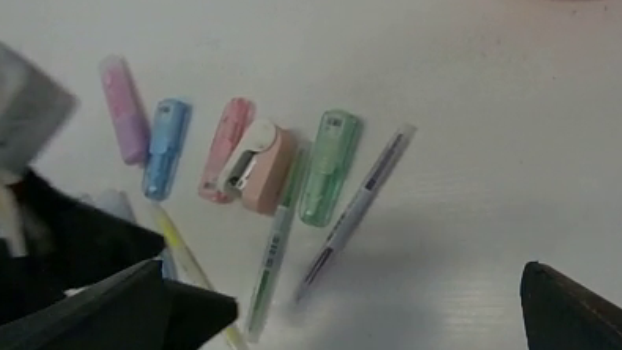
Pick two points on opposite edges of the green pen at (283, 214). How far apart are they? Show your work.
Actual size ≈ 14.6 cm
Opposite edges: (250, 340), (302, 147)
Apparent size = √((302 - 250)² + (340 - 147)²) = 200 px
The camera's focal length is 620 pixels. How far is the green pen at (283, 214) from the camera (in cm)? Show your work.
Distance from the camera = focal length × actual size / apparent size = 620 × 14.6 / 200 = 45.3 cm
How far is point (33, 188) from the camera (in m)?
0.23
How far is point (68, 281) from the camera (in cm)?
24.6
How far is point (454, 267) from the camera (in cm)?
39.7
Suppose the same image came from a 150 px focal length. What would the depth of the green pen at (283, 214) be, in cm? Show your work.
Distance from the camera = focal length × actual size / apparent size = 150 × 14.6 / 200 = 10.9 cm
